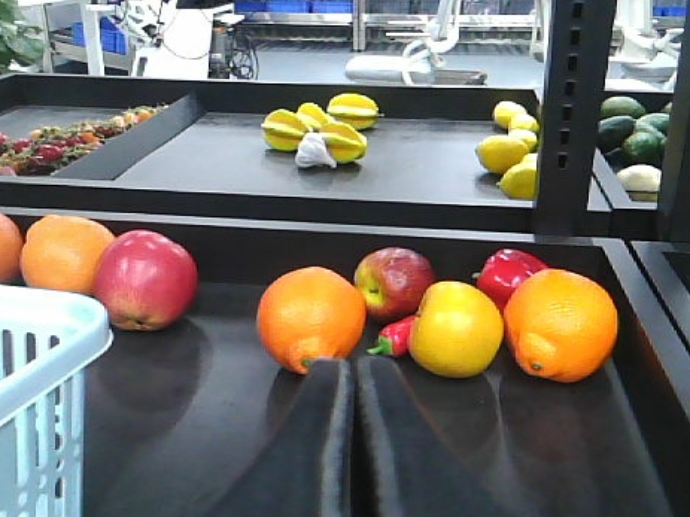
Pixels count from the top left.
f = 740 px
Q: Judging from the image, how far is the surface at 201,422 from the surface at 388,210?
A: Roughly 375 millimetres in a straight line.
Q: Out of the surface at 388,210 and the surface at 201,422, which is closer in?
A: The closer one is the surface at 201,422.
Q: The surface at 78,322 is how far from the surface at 528,273?
A: I'd say 424 millimetres.
Q: Compare the depth of the surface at 234,192 and the surface at 316,149; which is closer to the camera?
A: The surface at 234,192.
Q: So how far away from us is the surface at 78,322 in this picture?
A: Close to 437 millimetres.
